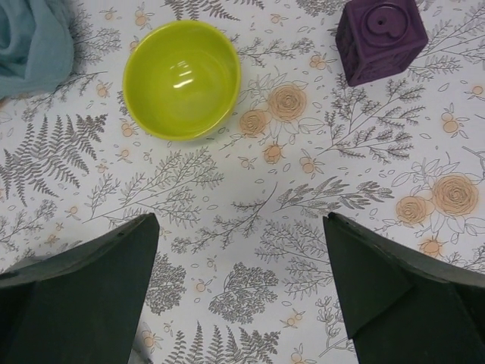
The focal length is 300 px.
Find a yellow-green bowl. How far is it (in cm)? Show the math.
Pixel: (182, 80)
Opposite edges: (181, 20), (181, 140)
Span in pixels = 140 - 20 = 120 px
True span ≈ 11.1 cm
Distance = focal length · true span / span in pixels = 300 · 11.1 / 120 = 27.8 cm
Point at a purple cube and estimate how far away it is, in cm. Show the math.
Pixel: (383, 38)
Opposite edges: (337, 48), (422, 23)
Span in pixels = √((422 - 337)² + (48 - 23)²) = 89 px
True span ≈ 7.4 cm
Distance = focal length · true span / span in pixels = 300 · 7.4 / 89 = 24.9 cm
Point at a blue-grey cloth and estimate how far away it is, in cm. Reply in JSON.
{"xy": [30, 38], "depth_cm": 30.2}
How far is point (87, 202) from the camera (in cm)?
33.0
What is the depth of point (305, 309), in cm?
28.3
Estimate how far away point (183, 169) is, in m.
0.315
